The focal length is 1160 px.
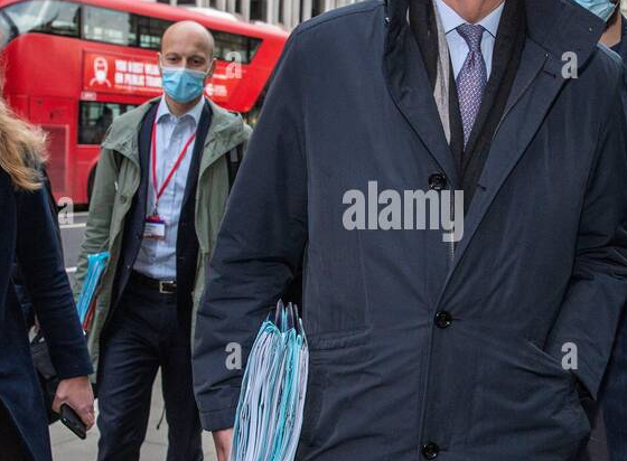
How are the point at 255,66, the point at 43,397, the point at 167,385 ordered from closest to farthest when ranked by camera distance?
1. the point at 43,397
2. the point at 167,385
3. the point at 255,66

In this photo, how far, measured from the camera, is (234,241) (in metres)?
2.31

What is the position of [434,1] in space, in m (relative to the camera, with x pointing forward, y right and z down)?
(2.37, 0.25, -0.47)

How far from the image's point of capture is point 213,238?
4.45 metres

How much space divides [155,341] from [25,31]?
1690cm

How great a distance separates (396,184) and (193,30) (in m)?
2.72

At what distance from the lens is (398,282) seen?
2.14 meters

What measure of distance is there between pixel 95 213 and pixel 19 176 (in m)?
1.35

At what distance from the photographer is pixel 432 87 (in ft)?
7.36

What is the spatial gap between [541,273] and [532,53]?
45 centimetres

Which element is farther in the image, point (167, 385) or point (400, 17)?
point (167, 385)

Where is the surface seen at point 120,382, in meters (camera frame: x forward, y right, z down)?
(4.31, -0.71, 0.56)

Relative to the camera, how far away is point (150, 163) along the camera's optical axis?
4.44 m

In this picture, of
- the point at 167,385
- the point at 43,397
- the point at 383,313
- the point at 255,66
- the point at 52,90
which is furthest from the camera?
the point at 255,66

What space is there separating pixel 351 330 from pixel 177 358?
2313 millimetres

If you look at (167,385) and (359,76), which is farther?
(167,385)

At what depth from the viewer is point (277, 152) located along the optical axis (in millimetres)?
2289

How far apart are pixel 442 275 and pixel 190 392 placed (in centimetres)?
251

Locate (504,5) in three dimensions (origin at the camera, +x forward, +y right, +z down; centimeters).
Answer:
(239, 40, -47)

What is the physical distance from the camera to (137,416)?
14.1 ft

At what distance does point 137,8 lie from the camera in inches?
878

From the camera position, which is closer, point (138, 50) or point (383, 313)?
point (383, 313)

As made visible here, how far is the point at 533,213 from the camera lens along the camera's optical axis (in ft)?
7.14
